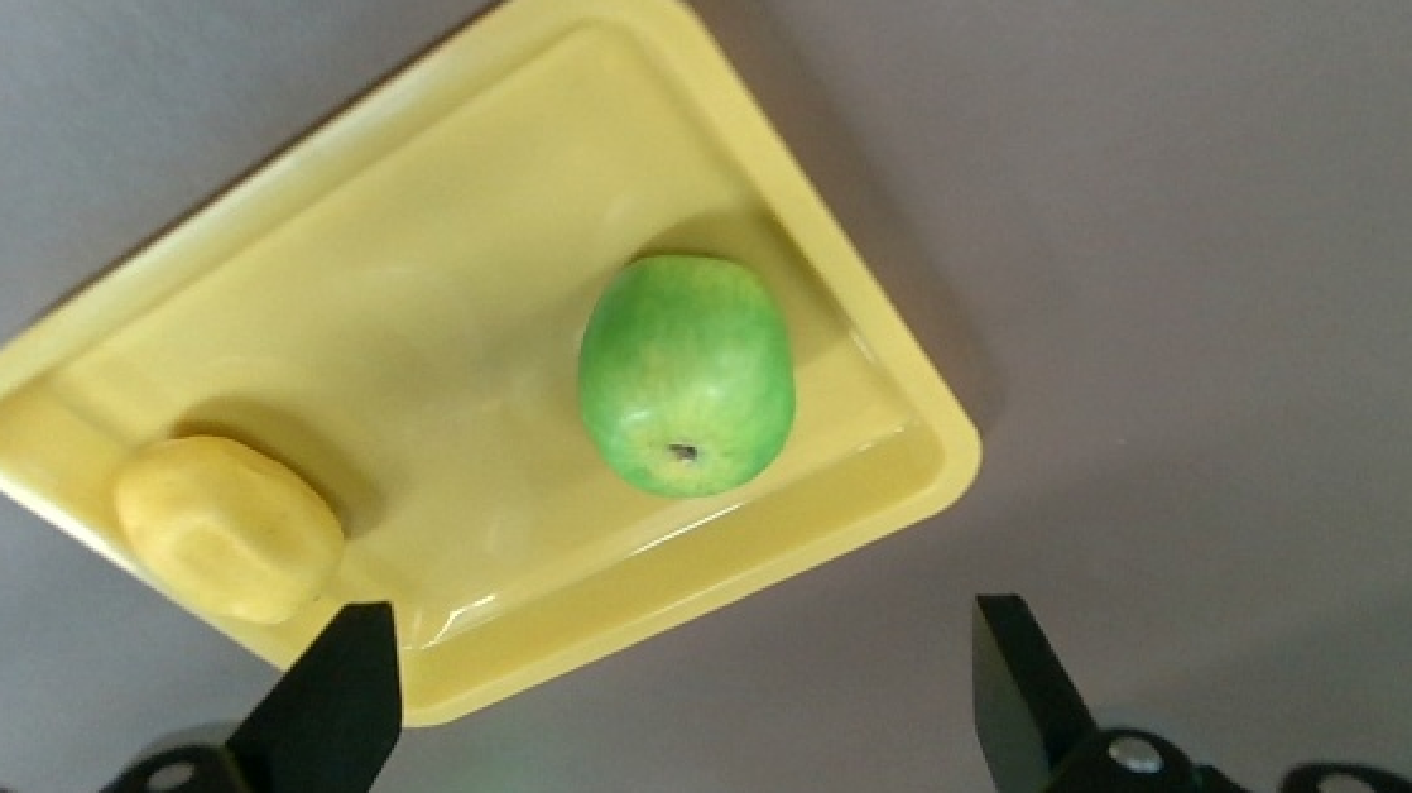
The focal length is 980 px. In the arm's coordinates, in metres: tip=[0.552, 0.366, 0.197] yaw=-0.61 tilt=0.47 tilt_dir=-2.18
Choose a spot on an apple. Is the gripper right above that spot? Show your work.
Apple: pixel (685, 372)
Spot straight below the gripper: (709, 114)
Error right in the picture ≈ -0.009 m
Error up in the picture ≈ -0.064 m
Picture right, in the arm's axes = (cos(yaw), sin(yaw)) = (cos(-0.61), sin(-0.61)) = (0.820, -0.573)
Picture up, in the arm's axes = (-sin(yaw), cos(yaw)) = (0.573, 0.820)
Move = error right × picture right + error up × picture up = -0.009 × (0.820, -0.573) + (-0.064) × (0.573, 0.820) = (-0.044, -0.047) m
Target = tip + move = (0.552, 0.366) + (-0.044, -0.047) = (0.508, 0.319) m
Distance to move = √((-0.044)² + (-0.047)²) = 0.064 m
Lined up (within 0.02 m)? 0.064 ≥ 0.02, so no
